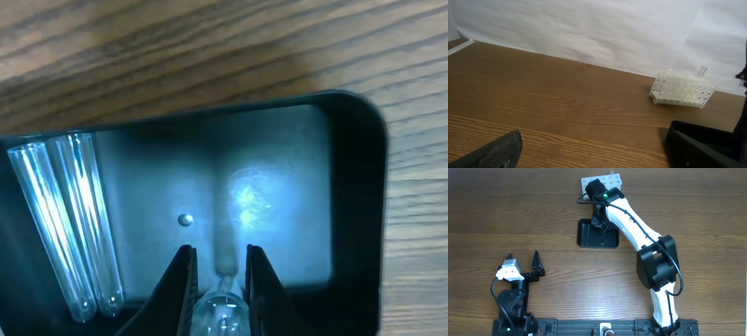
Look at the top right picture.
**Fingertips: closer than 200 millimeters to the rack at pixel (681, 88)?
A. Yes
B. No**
B.

